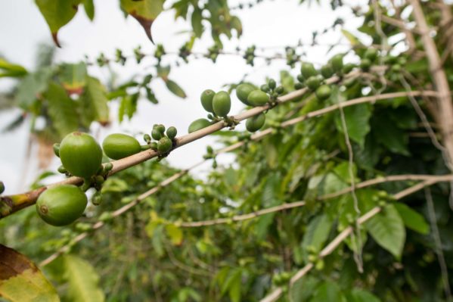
| the cluster of green coffee cherries @ (92, 169) depth (mm) | 139 |
| breadth of the green coffee cherry @ (61, 204) (mm) | 12 |
